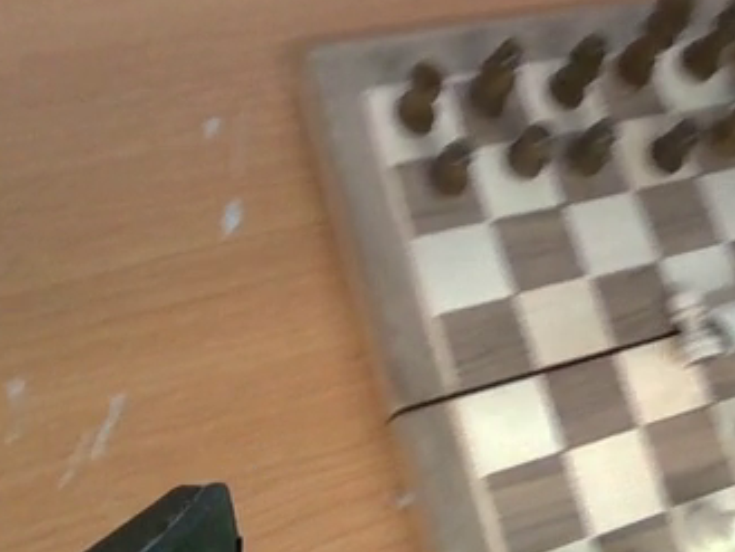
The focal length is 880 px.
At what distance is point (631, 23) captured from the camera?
0.361 meters

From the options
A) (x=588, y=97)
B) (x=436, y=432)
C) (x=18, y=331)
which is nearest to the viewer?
(x=436, y=432)

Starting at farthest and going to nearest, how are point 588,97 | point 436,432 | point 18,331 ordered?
point 588,97 > point 18,331 > point 436,432

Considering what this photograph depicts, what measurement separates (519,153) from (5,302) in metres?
0.189

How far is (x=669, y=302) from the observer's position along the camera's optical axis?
12.61 inches

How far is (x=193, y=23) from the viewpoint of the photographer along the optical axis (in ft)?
1.196

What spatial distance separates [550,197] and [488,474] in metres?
0.107

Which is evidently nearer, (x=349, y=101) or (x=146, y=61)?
(x=349, y=101)

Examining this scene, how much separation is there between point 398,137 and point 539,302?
8.2 cm

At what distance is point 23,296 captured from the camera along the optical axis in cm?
32.5

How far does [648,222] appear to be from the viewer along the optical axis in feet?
1.087

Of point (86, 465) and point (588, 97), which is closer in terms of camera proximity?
point (86, 465)

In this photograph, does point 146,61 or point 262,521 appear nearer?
point 262,521

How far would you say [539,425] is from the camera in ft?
0.993

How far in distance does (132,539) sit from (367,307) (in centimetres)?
23.3

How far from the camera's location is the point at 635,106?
1.139ft

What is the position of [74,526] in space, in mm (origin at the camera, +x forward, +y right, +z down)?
(304, -93, 81)

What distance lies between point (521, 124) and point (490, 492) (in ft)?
0.463

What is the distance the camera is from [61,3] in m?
0.361

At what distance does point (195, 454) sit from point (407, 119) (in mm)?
141

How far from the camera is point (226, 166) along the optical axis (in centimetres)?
34.7

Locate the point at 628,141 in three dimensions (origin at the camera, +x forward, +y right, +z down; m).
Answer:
(0.342, 0.106, -0.054)

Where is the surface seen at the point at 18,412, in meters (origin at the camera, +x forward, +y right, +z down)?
(0.313, -0.115, 0.045)
